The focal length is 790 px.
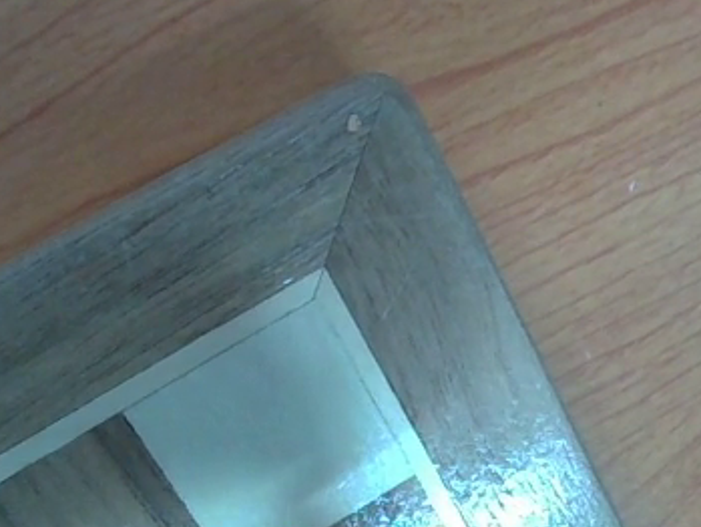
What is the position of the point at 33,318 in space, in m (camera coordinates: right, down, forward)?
(-0.040, 0.007, 0.100)

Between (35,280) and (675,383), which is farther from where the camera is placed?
(675,383)

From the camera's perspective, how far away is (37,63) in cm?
12.0

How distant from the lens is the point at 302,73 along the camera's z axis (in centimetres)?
12.8

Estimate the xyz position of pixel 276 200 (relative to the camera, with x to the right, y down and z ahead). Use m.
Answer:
(-0.010, -0.008, 0.105)

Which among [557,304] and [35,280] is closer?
[35,280]

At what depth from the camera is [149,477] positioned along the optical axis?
10.6 cm

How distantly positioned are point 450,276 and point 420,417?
0.02 metres

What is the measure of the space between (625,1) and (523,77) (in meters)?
0.02

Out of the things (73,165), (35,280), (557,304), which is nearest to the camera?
(35,280)

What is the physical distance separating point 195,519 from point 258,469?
1.1 centimetres

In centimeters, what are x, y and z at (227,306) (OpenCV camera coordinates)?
(-1.6, 0.6, 10.5)

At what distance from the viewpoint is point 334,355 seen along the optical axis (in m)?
0.11

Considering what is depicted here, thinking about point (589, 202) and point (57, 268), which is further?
point (589, 202)

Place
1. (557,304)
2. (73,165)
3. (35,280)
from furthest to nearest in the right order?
(557,304)
(73,165)
(35,280)

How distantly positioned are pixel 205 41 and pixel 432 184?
44 mm

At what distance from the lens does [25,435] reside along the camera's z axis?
102mm

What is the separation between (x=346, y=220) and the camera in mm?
108

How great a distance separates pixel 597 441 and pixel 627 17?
7.8 cm

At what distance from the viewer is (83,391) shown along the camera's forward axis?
0.336 feet

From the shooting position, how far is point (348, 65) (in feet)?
0.43

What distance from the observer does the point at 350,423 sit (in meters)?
0.11
